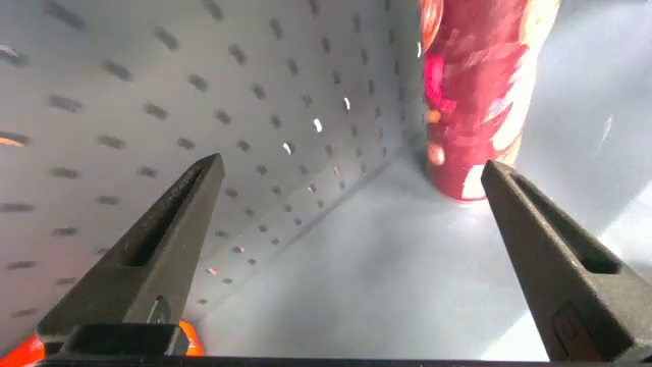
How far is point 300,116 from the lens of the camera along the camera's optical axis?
22.0 cm

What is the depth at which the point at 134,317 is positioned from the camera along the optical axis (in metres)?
0.069

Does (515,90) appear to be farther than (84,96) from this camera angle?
Yes

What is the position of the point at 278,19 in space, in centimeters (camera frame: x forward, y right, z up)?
(17.4, -2.5, 8.8)

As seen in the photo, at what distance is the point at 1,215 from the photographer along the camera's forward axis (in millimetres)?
150

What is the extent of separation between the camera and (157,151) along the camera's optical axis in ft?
0.578

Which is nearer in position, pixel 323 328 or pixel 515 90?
pixel 515 90

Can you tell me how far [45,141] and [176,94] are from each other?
0.193 feet

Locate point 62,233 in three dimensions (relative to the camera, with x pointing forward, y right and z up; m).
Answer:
(0.172, -0.138, -0.024)

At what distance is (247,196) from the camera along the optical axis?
0.764ft

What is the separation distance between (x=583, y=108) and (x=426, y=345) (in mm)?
247

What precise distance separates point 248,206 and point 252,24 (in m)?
0.121

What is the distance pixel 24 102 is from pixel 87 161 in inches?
1.37

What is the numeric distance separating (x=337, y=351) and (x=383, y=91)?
0.193m

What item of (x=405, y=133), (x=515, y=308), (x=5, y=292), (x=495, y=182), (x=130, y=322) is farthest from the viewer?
(x=405, y=133)

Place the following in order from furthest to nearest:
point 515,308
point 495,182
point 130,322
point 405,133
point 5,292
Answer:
point 405,133
point 515,308
point 5,292
point 495,182
point 130,322

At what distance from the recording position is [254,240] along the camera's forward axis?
0.262 m

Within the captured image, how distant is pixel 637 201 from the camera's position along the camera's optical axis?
0.241 metres

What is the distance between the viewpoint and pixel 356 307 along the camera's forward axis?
0.252 metres

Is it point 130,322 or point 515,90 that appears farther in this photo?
point 515,90

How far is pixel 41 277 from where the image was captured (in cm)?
17.9

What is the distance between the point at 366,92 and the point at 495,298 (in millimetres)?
172

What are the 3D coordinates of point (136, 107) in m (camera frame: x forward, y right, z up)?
(0.157, -0.091, 0.038)
